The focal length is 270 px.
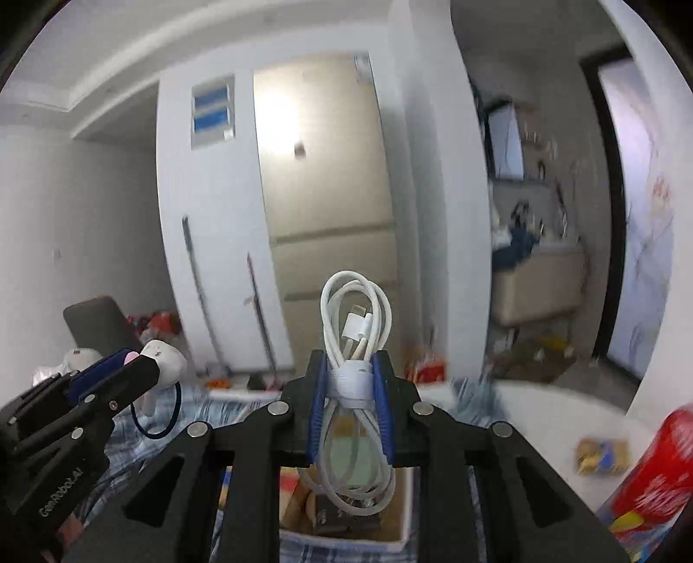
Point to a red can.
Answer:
[650, 468]

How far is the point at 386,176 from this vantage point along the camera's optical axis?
1.00 metres

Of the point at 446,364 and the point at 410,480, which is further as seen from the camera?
the point at 446,364

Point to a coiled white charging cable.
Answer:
(355, 312)

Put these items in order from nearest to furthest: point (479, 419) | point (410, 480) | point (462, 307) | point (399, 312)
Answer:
point (410, 480) → point (479, 419) → point (399, 312) → point (462, 307)

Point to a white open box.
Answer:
(403,520)

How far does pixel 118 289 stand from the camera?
215.2 centimetres

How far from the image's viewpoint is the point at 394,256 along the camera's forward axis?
1.09m

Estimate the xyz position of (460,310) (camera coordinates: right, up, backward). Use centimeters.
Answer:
(58.1, -10.9, -125.7)

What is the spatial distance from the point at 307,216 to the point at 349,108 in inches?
19.57

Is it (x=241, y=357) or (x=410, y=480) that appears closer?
(x=410, y=480)

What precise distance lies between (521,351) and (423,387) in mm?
1689

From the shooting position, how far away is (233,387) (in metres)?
1.68

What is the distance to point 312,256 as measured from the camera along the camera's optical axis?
3.561 feet

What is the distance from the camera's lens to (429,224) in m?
1.39

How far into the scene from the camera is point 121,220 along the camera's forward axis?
2.19 meters

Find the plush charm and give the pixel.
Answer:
(167, 360)

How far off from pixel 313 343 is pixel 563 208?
199.5 cm

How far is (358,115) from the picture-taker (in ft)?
3.03

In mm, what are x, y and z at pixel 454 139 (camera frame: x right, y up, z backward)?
(508, 697, -1026)

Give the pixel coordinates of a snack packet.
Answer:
(602, 455)

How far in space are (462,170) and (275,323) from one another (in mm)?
1414
